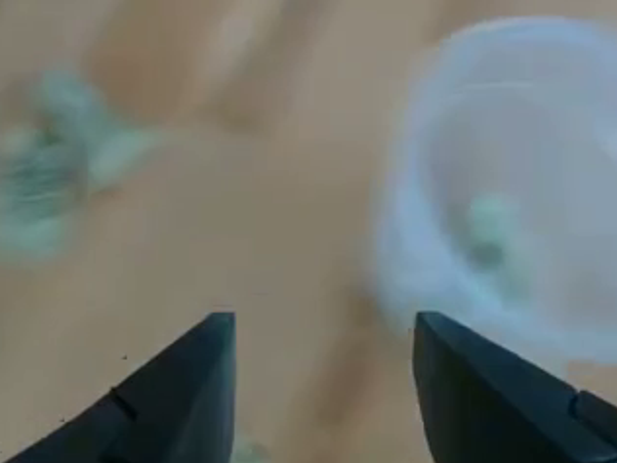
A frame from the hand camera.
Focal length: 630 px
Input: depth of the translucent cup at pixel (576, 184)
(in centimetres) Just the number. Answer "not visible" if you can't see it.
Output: 23.6
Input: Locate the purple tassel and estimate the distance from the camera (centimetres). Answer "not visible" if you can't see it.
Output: not visible
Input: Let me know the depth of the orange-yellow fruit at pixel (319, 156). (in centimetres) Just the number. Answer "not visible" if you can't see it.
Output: not visible
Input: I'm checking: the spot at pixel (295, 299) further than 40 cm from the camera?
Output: no
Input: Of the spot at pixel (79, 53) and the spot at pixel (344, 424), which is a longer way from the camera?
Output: spot at pixel (79, 53)
